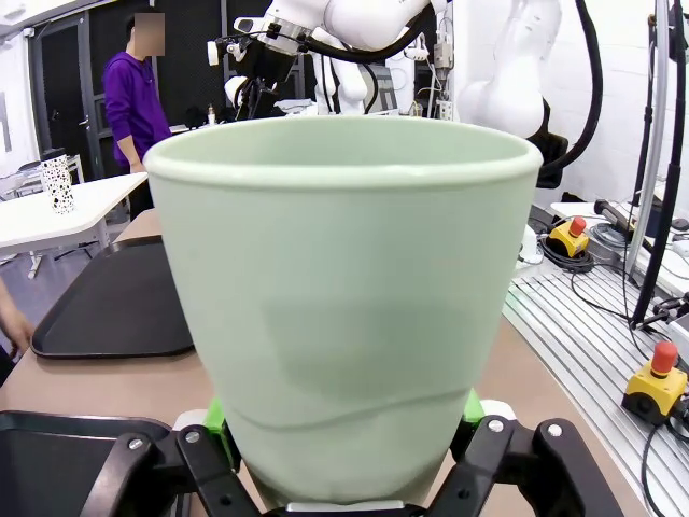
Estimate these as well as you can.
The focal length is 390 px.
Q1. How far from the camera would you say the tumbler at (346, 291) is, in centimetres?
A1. 5.8 cm.

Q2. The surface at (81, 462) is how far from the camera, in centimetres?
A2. 23.6 cm.

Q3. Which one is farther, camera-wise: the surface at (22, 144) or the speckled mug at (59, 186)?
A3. The surface at (22, 144).

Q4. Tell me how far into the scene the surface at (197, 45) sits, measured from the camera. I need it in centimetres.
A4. 353.9 cm.

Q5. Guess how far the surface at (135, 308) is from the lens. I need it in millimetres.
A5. 449 mm.

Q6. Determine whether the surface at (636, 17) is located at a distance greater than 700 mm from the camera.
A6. Yep.

